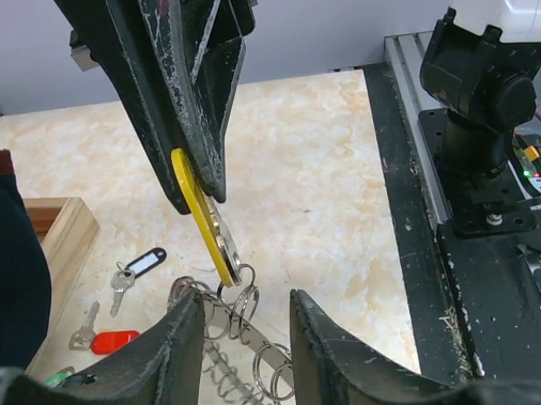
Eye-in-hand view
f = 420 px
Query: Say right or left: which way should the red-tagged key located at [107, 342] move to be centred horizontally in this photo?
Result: Right.
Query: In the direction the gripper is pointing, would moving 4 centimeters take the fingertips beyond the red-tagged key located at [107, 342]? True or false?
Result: False.
